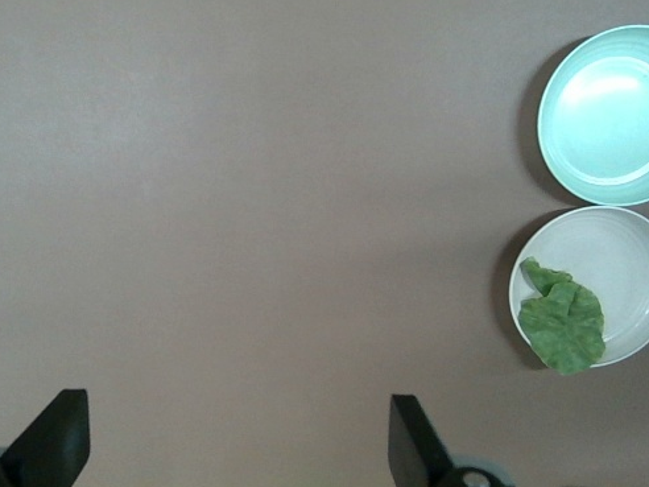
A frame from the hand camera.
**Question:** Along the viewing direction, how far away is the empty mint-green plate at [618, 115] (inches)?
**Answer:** Measured from the camera, the empty mint-green plate at [618, 115] is 22.9 inches away.

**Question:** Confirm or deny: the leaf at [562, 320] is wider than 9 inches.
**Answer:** No

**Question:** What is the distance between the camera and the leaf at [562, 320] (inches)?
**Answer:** Along the camera's viewing axis, the leaf at [562, 320] is 24.0 inches out.

